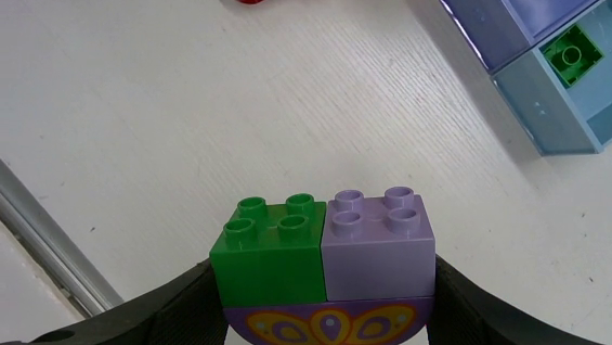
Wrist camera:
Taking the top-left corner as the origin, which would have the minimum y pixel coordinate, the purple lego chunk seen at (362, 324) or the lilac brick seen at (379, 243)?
the lilac brick
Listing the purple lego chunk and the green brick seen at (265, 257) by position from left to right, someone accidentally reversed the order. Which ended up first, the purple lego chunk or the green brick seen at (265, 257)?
the purple lego chunk
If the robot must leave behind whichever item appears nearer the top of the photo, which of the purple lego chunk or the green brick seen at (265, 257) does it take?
the purple lego chunk
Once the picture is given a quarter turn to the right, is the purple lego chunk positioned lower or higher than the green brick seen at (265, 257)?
lower
